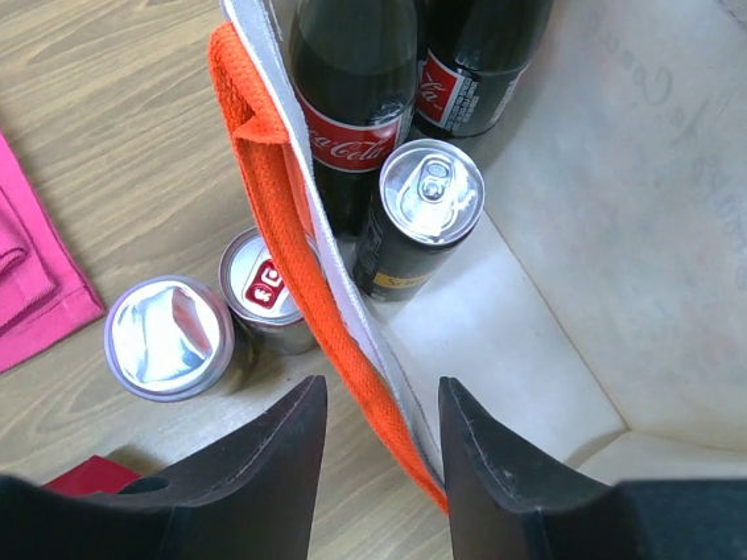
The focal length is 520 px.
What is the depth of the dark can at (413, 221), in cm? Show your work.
True size ≈ 4.9 cm
Opposite edges: (371, 207), (465, 238)
Size in the image = √((465 − 371)² + (238 − 207)²) = 99 px
Depth = focal length × true size / size in the image = 520 × 4.9 / 99 = 25.7 cm
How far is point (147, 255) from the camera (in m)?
0.373
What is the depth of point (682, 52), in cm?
21.6
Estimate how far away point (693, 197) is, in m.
0.253
